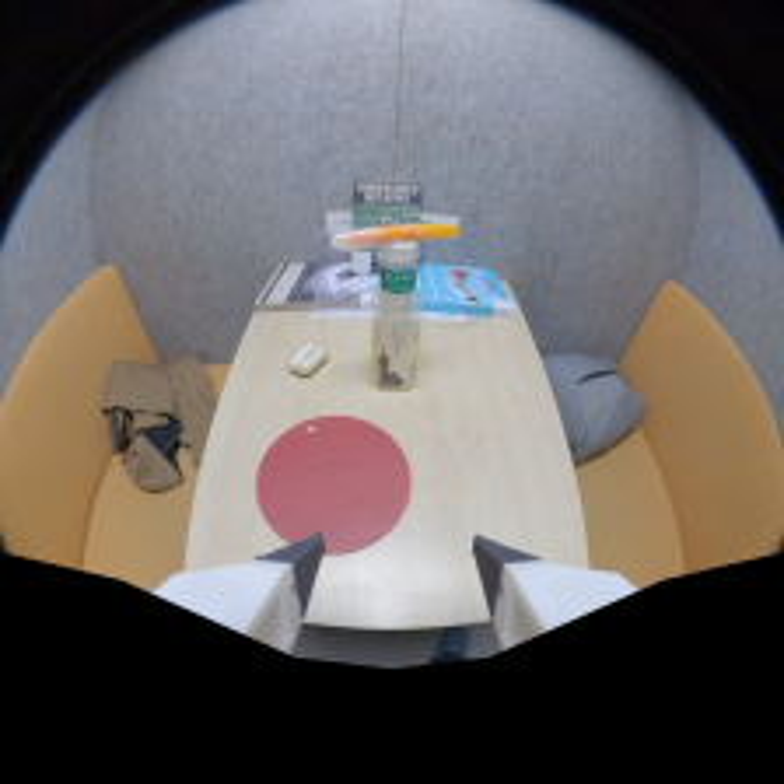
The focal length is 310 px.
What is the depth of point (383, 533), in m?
0.291
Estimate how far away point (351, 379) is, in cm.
44.3
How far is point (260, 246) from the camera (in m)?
0.628
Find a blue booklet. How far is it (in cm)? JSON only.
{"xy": [442, 288], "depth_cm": 59.5}
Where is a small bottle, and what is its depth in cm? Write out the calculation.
Pixel: (397, 302)
Endpoints: (376, 316), (418, 316)
Apparent span = 418 - 376 = 42 px
Actual span ≈ 4.8 cm
Distance = focal length × actual span / apparent span = 310 × 4.8 / 42 = 35.4 cm
